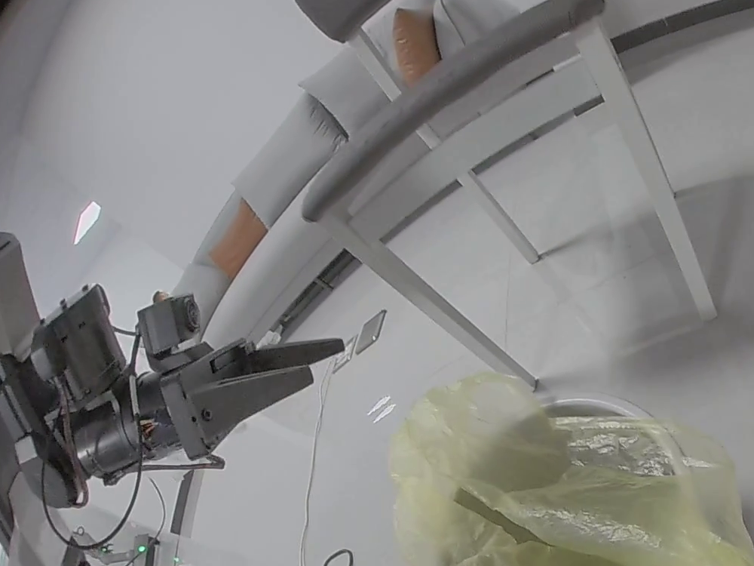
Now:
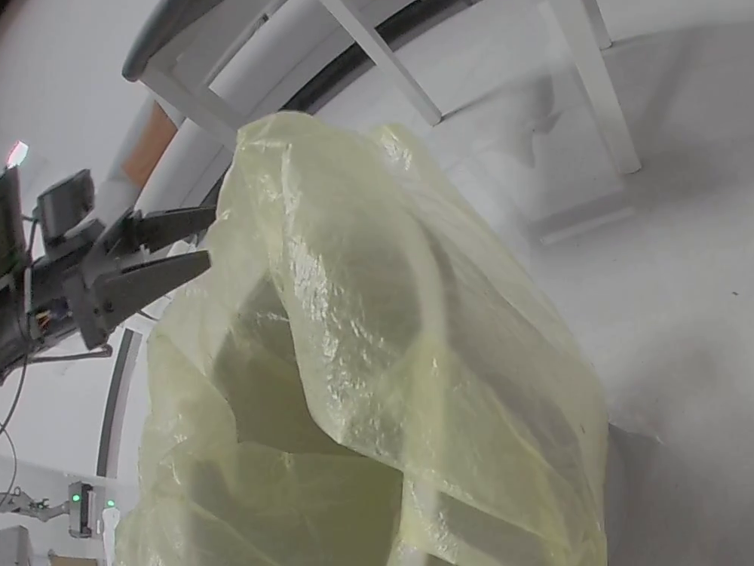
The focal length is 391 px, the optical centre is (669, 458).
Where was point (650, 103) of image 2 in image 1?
[714, 253]
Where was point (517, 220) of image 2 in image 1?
[618, 359]
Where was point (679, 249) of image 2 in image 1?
[753, 382]
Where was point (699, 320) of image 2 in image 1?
out of view
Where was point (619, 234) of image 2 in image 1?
[706, 370]
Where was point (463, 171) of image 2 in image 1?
[567, 309]
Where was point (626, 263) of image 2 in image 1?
[715, 394]
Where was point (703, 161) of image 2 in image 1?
out of view
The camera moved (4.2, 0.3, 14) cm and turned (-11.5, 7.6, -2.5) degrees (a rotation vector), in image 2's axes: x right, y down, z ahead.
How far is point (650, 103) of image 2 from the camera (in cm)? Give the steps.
In image 1: (714, 253)
Lens distortion: too large to triangulate
Depth by eye ≈ 40.4 cm
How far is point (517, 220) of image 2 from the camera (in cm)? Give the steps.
In image 1: (618, 359)
Lens distortion: too large to triangulate
Depth by eye ≈ 40.7 cm
